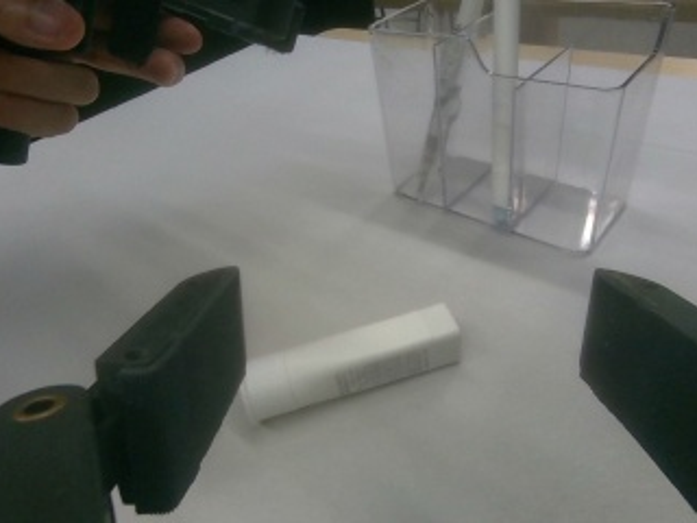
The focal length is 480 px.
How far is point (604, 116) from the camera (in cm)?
18.9
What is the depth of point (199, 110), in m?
0.470
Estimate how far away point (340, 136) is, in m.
0.381
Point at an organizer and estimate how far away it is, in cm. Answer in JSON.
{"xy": [512, 144], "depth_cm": 22.4}
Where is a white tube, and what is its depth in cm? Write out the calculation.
Position in the image: (399, 347)
Endpoints: (242, 394), (457, 330)
Size in the image = √((457 - 242)² + (394 - 330)²) = 224 px
Physical size ≈ 8.7 cm
Depth = focal length × physical size / size in the image = 480 × 8.7 / 224 = 18.6 cm
